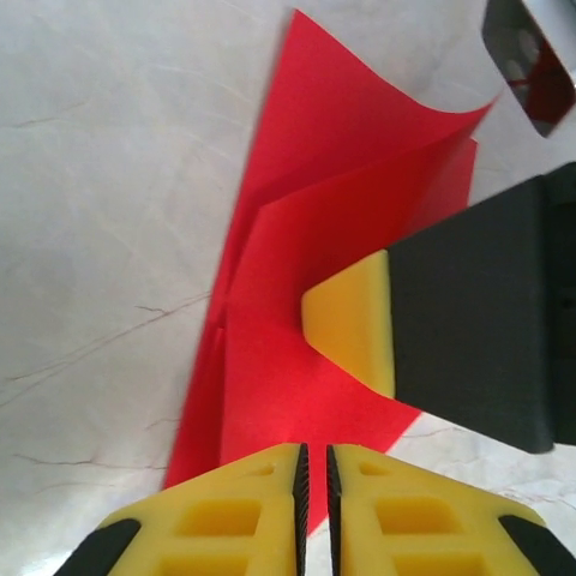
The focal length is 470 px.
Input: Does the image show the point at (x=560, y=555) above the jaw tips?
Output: no
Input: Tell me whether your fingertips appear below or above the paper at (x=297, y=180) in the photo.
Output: below
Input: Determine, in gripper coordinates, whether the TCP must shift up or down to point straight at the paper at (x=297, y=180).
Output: up
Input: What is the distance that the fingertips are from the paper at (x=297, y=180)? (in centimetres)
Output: approx. 8.6 centimetres
